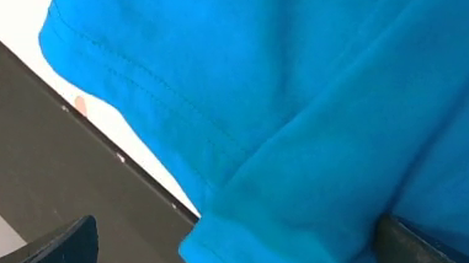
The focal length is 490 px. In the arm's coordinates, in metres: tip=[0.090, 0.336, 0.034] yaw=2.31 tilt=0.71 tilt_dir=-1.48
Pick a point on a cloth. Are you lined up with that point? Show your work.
Cloth: at (337, 47)
Spot straight below the gripper: (251, 216)
Error right in the picture ≈ 0.019 m
Error up in the picture ≈ 0.054 m
Picture right, in the arm's axes = (cos(yaw), sin(yaw)) = (cos(2.31), sin(2.31)) = (-0.674, 0.739)
Picture up, in the arm's axes = (-sin(yaw), cos(yaw)) = (-0.739, -0.674)
Move = error right * picture right + error up * picture up = 0.019 * (-0.674, 0.739) + 0.054 * (-0.739, -0.674) = (-0.053, -0.022) m
New position = tip + move = (0.090, 0.336) + (-0.053, -0.022) = (0.037, 0.314) m
Length of the move = sqrt((-0.053)^2 + (-0.022)^2) = 0.057 m
Lined up (within 0.02 m)? 0.057 >= 0.02, so no
